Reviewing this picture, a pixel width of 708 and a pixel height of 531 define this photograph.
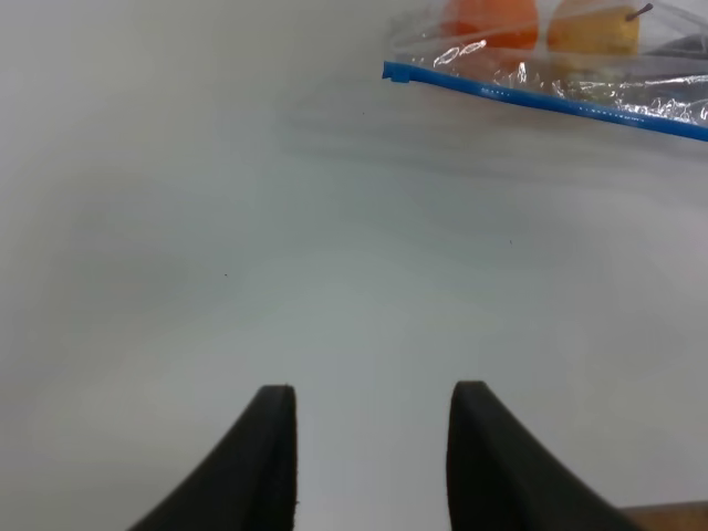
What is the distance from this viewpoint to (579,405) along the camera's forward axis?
1.218 feet

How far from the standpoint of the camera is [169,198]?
398 millimetres

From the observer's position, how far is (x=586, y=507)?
74 millimetres

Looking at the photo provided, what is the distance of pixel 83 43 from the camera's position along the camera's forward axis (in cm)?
43.2

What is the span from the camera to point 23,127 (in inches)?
16.13

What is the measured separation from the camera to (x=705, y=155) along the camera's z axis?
0.433m

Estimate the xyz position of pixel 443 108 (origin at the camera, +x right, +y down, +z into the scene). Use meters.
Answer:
(0.058, -0.098, 0.433)

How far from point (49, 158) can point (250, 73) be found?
13.2 centimetres

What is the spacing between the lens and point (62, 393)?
35.5cm

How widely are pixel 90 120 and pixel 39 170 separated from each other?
43 millimetres

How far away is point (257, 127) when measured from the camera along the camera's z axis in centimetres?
41.9

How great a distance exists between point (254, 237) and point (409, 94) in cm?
13.9

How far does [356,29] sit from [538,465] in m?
0.409

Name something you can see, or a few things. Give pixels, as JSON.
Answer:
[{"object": "bag", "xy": [575, 77]}]

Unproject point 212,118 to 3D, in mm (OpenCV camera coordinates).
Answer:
(-87, -89, 419)
